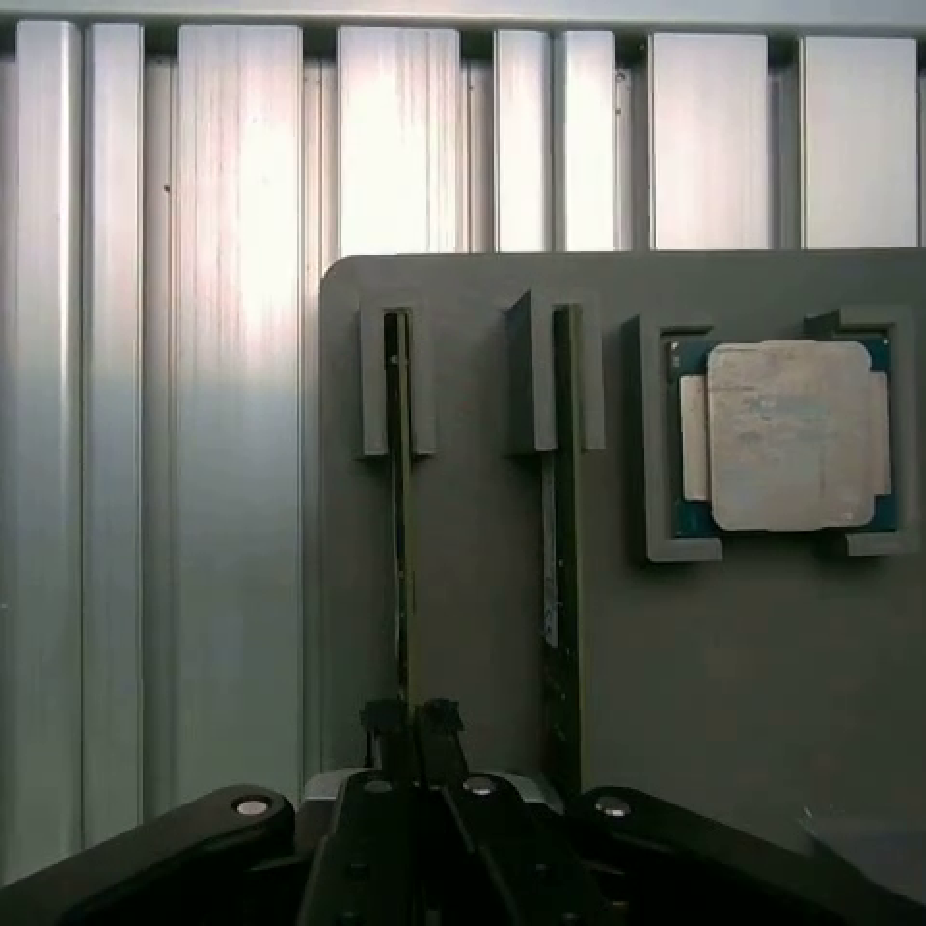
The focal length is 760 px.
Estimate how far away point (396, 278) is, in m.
0.182
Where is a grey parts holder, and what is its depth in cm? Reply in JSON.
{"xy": [762, 685], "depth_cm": 18.2}
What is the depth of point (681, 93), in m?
0.193
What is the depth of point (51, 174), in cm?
18.8
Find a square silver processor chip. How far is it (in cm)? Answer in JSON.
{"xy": [788, 404], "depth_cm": 17.0}
